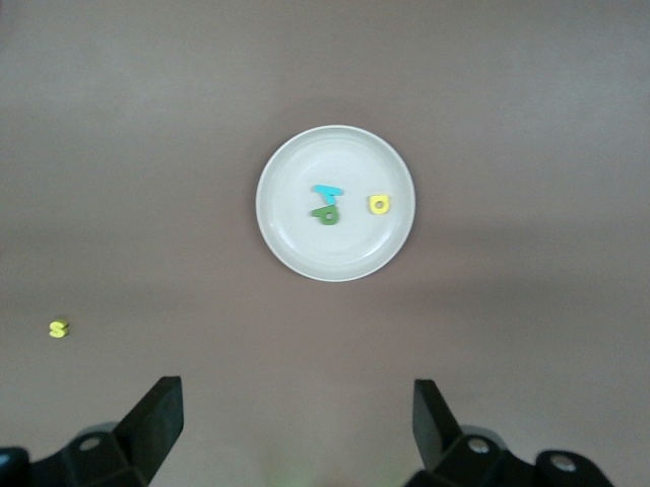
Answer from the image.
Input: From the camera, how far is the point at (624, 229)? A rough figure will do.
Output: 52 centimetres
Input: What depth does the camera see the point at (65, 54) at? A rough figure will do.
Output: 47 centimetres
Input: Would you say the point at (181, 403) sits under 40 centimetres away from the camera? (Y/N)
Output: Y
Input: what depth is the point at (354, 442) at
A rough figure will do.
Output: 61 centimetres
